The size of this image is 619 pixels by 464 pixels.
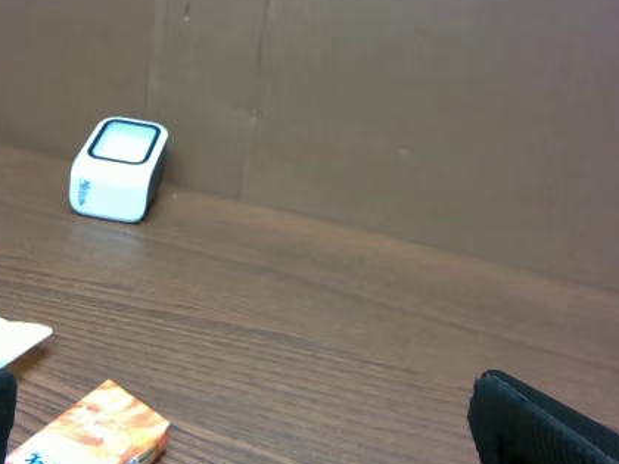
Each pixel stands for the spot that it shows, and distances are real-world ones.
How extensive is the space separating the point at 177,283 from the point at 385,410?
213mm

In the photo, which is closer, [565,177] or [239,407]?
[239,407]

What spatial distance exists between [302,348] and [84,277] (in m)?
0.21

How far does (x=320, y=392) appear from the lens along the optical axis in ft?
1.19

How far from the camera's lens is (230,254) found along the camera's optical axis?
0.51 m

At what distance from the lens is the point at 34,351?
1.077 ft

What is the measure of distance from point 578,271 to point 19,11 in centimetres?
79.7

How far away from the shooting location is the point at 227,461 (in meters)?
0.29

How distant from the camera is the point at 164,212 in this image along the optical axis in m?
0.57

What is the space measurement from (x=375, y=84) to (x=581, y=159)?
24.1 cm

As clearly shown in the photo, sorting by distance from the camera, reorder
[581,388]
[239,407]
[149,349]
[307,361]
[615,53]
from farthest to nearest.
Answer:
[615,53], [581,388], [307,361], [149,349], [239,407]

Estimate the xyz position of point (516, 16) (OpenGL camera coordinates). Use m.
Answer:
(0.213, 0.225, -0.522)

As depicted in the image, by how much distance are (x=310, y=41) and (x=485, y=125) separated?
0.22 m

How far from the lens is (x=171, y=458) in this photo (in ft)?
0.93

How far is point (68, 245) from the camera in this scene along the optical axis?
1.506 feet

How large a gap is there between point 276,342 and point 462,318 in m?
0.20

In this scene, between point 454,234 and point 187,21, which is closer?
point 187,21

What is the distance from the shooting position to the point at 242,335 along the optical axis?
1.310 feet

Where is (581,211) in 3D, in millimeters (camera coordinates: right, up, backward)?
(308, 24, -592)

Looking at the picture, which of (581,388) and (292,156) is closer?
(581,388)

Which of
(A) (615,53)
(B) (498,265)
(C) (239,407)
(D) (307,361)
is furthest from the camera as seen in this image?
(B) (498,265)

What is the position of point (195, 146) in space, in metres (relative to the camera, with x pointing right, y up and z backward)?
(-0.156, 0.116, -0.633)

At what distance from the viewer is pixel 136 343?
0.36 m
